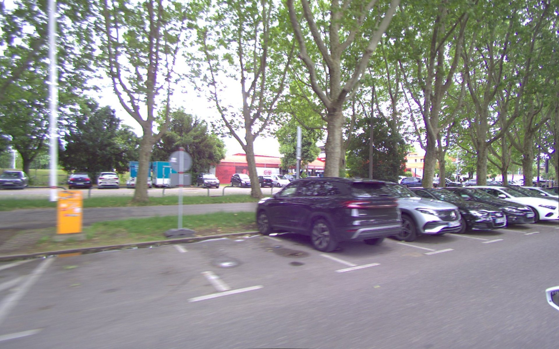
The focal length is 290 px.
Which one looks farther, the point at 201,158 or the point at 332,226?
the point at 201,158

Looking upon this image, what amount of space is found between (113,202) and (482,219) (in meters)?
15.3

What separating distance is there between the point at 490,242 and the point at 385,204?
334cm

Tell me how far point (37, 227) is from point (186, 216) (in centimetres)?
435

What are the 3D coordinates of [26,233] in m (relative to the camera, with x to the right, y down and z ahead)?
(-7.04, 1.51, 7.91)

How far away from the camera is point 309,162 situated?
53.1m

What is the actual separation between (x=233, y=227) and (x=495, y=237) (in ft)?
25.1

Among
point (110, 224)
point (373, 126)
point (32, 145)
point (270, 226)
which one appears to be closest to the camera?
point (270, 226)

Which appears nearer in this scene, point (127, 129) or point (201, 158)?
point (127, 129)

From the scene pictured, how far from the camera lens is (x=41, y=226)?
8.86m

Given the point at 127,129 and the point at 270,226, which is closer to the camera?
the point at 270,226

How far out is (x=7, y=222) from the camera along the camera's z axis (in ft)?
30.0

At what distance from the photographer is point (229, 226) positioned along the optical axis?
31.3ft

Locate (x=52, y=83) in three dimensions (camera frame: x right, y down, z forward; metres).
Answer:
(-5.79, -2.26, 7.23)

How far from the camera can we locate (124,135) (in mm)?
31047

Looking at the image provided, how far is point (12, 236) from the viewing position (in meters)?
7.57

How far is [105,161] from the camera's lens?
102 feet

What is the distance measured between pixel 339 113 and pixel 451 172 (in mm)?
81458

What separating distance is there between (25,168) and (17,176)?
652cm

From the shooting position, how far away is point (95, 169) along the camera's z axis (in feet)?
101

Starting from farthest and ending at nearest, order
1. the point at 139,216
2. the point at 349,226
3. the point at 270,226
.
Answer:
the point at 139,216
the point at 270,226
the point at 349,226

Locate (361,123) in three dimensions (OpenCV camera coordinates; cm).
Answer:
(750, -478, 2696)

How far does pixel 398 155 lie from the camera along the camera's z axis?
25.4 meters
